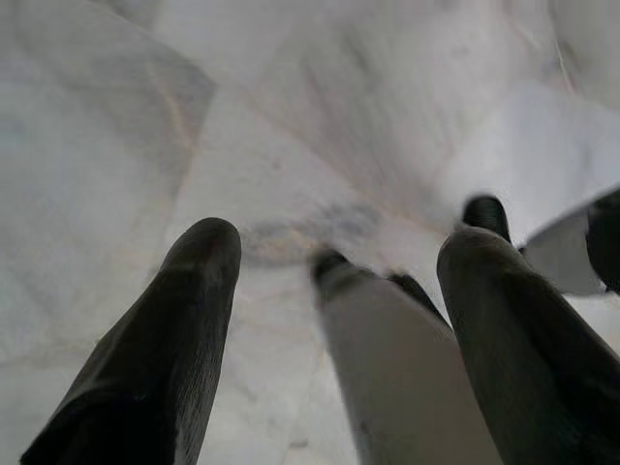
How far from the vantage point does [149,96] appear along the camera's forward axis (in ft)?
2.03

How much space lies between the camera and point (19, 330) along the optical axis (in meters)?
0.67

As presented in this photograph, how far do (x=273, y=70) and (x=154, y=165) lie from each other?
9.60 inches

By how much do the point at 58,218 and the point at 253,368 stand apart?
0.41m

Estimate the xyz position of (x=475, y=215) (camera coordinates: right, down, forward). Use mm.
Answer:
(268, -23, 646)

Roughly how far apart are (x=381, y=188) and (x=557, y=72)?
34.8 centimetres

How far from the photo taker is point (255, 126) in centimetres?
62.9

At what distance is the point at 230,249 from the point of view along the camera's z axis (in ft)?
0.32

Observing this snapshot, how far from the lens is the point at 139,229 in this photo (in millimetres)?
646

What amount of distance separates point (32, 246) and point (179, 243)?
2.302 ft

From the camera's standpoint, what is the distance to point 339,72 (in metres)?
0.63

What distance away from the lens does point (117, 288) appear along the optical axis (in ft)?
2.17

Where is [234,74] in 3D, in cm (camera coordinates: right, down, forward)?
(-12.3, -24.5, 62.0)

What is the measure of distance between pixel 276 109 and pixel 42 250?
45.3 centimetres

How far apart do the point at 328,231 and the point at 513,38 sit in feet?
1.42

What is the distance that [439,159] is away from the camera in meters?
0.65

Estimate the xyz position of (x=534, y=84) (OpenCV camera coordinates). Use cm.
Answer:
(36.5, -23.8, 64.4)

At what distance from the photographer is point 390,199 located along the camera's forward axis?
64.9 cm
